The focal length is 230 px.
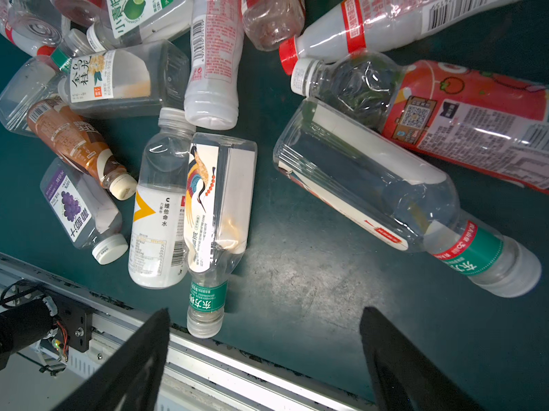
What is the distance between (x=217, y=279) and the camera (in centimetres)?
24.2

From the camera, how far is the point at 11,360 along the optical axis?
45.2cm

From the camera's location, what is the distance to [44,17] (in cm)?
29.0

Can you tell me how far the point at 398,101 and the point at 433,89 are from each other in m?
0.021

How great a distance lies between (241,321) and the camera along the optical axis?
29.0cm

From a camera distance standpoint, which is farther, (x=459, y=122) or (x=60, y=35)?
(x=60, y=35)

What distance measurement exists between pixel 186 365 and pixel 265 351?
0.120 metres

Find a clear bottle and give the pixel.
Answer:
[376, 185]

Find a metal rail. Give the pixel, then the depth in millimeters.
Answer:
(215, 356), 303 millimeters

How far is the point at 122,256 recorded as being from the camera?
1.116ft

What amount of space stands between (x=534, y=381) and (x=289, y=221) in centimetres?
23.5

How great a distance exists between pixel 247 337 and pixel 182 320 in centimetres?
9.7

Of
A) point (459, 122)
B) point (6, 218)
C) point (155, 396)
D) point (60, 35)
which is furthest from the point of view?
point (6, 218)

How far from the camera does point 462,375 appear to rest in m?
0.228

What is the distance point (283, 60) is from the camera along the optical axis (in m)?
0.219

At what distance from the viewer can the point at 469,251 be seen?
6.91 inches

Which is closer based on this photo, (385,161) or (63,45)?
(385,161)

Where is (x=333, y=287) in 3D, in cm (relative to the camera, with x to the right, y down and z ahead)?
(6.2, 8.0, 25.3)

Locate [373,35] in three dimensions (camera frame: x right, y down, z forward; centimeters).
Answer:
(7.9, -12.7, 18.2)
